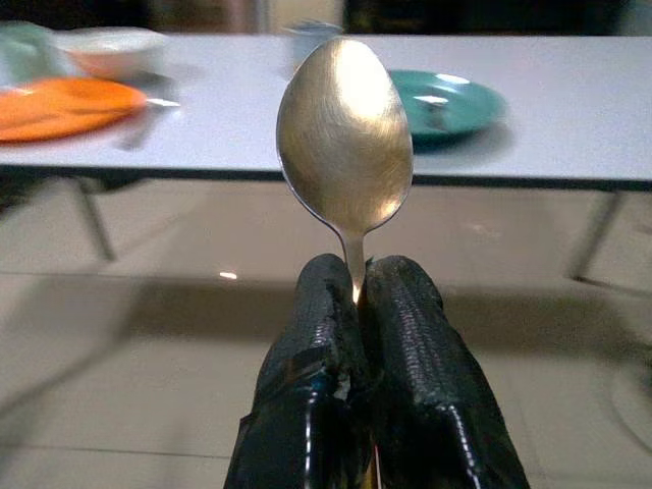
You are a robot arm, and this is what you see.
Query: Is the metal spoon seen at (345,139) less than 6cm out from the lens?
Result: no
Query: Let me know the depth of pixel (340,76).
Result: 11.0cm
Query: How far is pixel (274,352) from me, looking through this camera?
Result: 6.6cm
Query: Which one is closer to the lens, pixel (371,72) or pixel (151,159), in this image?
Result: pixel (371,72)
